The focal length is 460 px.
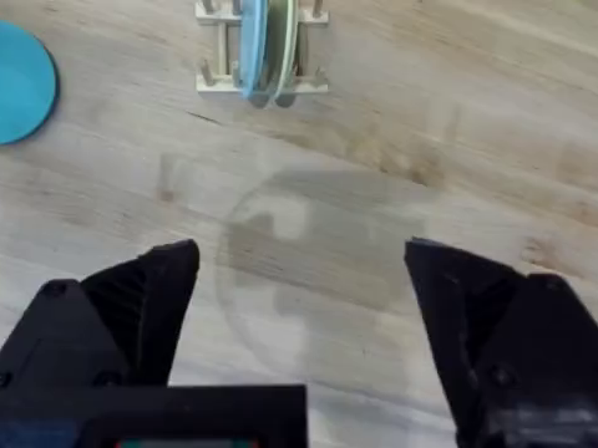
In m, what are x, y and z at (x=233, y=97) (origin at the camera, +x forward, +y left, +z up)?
(0.446, 0.064, 0.125)

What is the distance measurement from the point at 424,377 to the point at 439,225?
0.518ft

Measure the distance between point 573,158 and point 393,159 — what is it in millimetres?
193

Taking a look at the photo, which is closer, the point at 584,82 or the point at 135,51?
the point at 135,51

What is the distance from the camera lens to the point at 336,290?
0.462m

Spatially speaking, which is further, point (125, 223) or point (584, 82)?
point (584, 82)

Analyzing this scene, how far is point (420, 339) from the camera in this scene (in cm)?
47.1

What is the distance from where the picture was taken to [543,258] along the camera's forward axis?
1.568ft

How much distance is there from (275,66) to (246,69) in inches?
1.39

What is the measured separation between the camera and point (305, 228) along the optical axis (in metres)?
0.457

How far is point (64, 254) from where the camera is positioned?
1.442 feet

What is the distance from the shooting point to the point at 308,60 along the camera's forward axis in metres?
0.451

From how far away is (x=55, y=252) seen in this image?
0.439 meters

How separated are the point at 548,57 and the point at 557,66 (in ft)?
0.043

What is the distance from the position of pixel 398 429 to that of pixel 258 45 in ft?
1.294

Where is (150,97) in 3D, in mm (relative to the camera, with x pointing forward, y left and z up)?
(440, 144, 123)

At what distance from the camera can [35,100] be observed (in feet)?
1.395

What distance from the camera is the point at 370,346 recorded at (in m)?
0.467

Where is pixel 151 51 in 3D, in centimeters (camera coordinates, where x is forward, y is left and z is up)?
(43.8, 14.3, 16.7)

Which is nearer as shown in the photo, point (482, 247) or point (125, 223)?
point (125, 223)

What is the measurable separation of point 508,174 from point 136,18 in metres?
0.404
